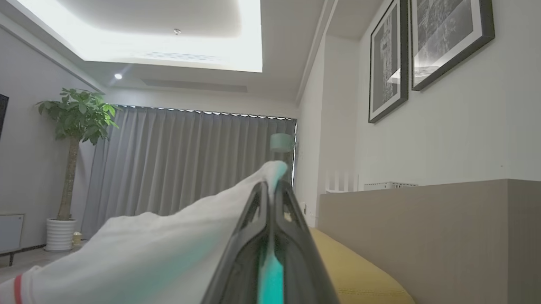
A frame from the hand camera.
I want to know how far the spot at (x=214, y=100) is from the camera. around 4.19 m
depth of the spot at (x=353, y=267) around 0.63 m
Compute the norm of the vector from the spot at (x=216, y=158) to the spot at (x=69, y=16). around 2.40 m
